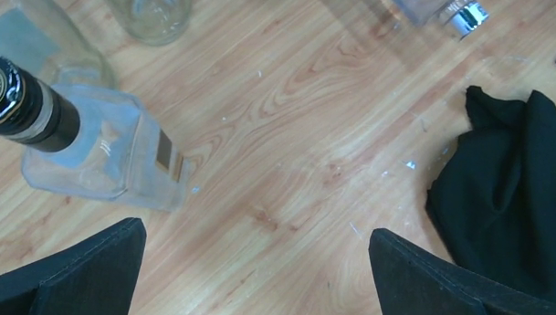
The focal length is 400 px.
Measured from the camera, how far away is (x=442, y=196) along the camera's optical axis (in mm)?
396

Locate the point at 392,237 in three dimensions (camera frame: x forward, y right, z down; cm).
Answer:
(12.9, 3.7, 2.6)

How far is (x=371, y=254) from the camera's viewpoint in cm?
14.8

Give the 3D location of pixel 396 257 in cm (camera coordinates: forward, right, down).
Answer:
(12.0, 3.6, 3.1)

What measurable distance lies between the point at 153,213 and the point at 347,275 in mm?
214

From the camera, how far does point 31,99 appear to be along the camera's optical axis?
0.497 ft

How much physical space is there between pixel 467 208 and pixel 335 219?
12.9 centimetres

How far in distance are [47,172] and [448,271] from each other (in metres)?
0.205

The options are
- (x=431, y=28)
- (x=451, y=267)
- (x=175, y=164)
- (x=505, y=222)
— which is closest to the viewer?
(x=451, y=267)

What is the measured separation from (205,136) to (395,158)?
207 mm

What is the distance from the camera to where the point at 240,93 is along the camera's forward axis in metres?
0.437

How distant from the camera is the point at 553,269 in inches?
14.30

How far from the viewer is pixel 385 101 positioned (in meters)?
0.446

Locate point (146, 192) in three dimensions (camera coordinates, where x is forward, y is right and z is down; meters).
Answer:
(0.272, -0.093, 0.024)

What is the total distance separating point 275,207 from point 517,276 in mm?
242

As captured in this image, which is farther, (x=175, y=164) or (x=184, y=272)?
(x=184, y=272)

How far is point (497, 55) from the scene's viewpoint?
0.463m

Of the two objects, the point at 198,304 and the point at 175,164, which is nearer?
the point at 175,164

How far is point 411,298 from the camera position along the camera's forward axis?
10.8cm

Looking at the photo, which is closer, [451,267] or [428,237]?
[451,267]

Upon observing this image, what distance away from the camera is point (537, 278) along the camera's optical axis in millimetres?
370

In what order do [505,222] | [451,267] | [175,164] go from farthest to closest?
1. [505,222]
2. [175,164]
3. [451,267]

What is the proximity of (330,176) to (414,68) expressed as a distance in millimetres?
157
